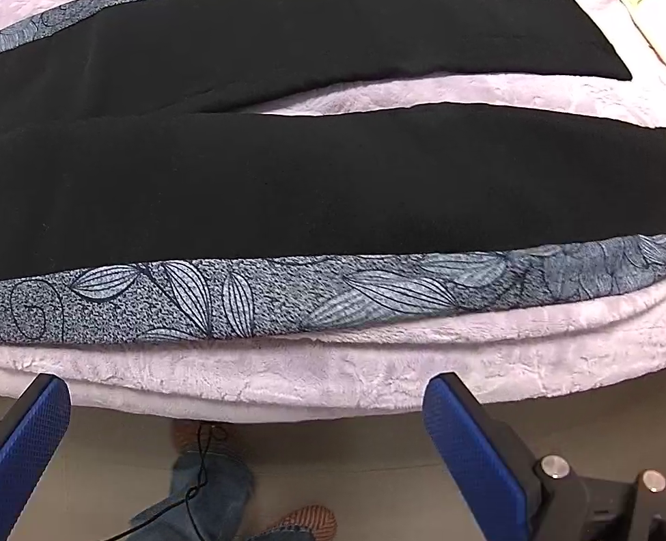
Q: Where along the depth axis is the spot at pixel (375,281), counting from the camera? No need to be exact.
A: 24 centimeters.
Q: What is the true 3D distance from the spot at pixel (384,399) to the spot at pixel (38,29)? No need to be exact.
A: 48 centimeters.
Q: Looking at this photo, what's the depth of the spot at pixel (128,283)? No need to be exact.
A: 23 centimeters.
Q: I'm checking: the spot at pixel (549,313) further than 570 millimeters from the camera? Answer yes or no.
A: No.
